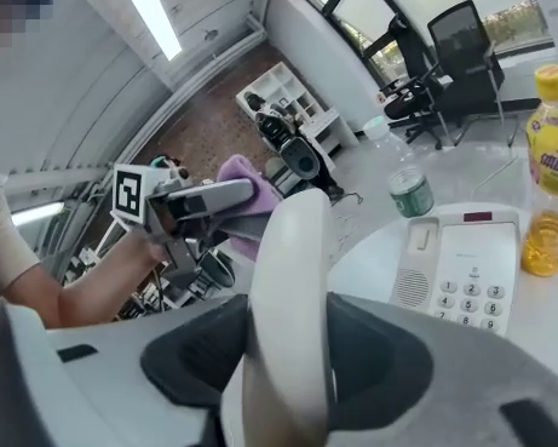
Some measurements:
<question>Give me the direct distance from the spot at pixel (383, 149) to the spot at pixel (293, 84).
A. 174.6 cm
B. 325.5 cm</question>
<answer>B. 325.5 cm</answer>
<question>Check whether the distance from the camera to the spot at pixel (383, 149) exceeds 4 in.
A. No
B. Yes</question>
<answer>B. Yes</answer>
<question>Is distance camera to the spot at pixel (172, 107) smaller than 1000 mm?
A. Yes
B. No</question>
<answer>B. No</answer>
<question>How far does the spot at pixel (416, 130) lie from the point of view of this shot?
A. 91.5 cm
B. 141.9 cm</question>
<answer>B. 141.9 cm</answer>
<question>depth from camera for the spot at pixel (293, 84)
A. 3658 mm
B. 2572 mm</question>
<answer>B. 2572 mm</answer>
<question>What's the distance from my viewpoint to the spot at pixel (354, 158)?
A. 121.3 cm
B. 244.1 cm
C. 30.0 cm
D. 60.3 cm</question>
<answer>B. 244.1 cm</answer>
